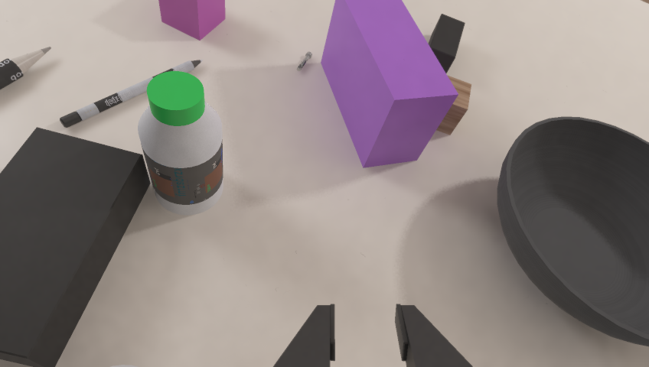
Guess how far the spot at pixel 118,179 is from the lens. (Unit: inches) around 10.4 inches
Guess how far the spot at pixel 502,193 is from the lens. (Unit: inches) around 11.7 inches
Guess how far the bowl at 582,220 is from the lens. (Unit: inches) around 14.3 inches
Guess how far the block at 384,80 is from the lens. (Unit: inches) around 11.7 inches
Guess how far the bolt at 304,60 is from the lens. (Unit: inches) around 16.0 inches
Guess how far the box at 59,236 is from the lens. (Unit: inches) around 9.3 inches
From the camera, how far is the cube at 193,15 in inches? around 15.0 inches
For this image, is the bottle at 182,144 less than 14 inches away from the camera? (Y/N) Y
